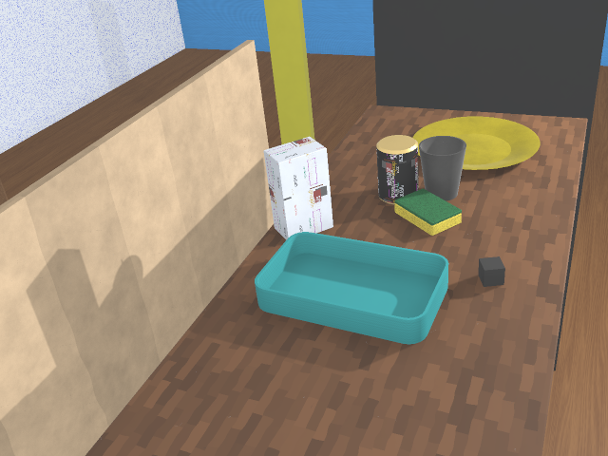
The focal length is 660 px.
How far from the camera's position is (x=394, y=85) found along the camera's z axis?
1670 millimetres

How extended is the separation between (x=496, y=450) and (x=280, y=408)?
259 millimetres

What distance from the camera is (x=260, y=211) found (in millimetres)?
1837

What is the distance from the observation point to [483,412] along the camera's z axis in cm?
78.0

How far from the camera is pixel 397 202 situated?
116.2 cm

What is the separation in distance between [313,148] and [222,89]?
1.831ft

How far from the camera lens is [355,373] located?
2.801ft

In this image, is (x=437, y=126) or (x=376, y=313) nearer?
(x=376, y=313)

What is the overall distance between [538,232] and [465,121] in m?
0.44

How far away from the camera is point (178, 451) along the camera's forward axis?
77.4cm

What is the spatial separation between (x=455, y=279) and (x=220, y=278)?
2.649ft

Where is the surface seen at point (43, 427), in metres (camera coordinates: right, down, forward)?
(-0.457, 0.349, 1.148)

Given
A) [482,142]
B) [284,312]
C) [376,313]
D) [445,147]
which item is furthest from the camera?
[482,142]

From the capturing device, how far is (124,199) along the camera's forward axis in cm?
127.5

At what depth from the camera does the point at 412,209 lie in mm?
1136

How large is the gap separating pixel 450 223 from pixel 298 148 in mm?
289

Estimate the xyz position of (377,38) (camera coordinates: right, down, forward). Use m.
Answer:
(0.182, -0.470, 1.623)

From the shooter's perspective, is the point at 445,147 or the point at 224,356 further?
the point at 445,147

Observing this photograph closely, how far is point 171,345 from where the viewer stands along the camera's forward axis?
149.9 cm

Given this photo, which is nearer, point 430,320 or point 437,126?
point 430,320

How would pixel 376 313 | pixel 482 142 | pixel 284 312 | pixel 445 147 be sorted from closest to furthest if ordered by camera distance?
pixel 376 313 → pixel 284 312 → pixel 445 147 → pixel 482 142

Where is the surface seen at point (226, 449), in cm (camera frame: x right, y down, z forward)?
(-9.1, 26.1, 77.0)

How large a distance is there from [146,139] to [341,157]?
0.41m
